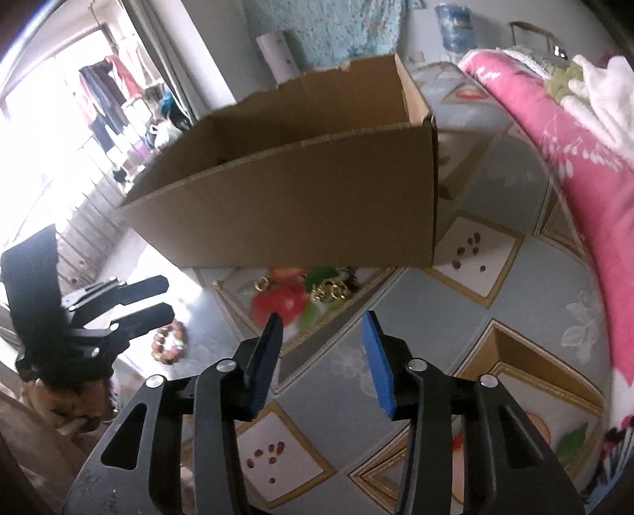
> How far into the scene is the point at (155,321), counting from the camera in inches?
5.6 inches
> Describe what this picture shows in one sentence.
Two hand-held grippers are near a table with a patterned cover, which holds an open cardboard box and some small jewelry-like items, with a pink floral blanket to the right and clothes hanging by a bright window.
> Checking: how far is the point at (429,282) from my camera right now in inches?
6.4 inches
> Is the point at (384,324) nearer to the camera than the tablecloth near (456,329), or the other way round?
the tablecloth near (456,329)
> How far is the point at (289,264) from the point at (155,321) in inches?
4.7 inches
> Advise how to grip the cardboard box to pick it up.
Pinch the top edge of a side wall gently.
